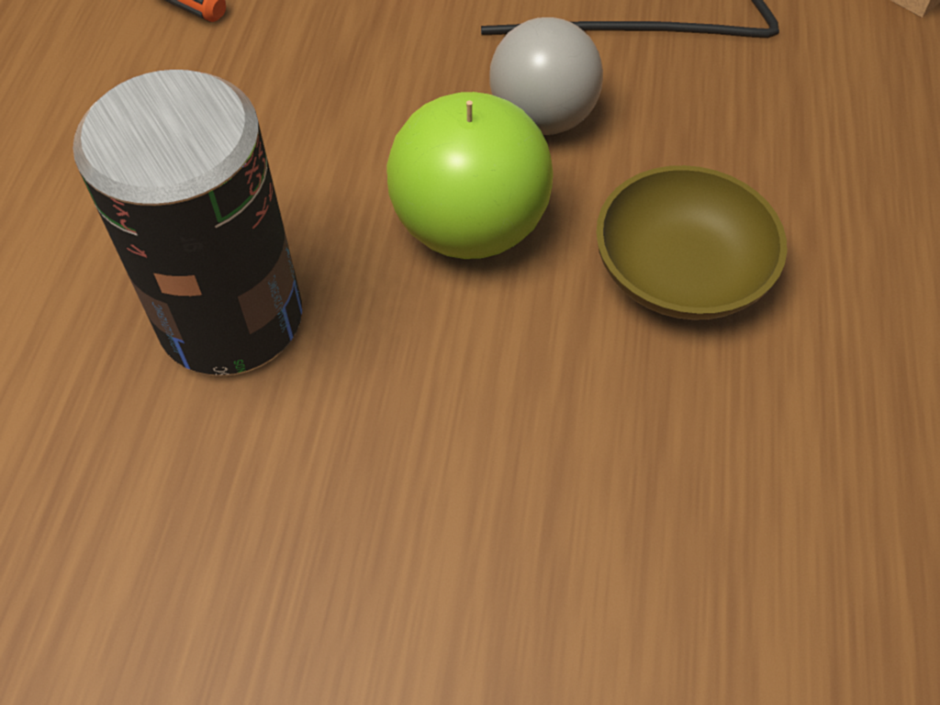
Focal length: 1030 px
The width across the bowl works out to 8 cm.
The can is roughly 6 cm across.
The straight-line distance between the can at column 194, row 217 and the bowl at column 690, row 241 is 24 cm.
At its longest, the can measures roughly 13 cm.
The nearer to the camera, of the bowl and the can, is the can.
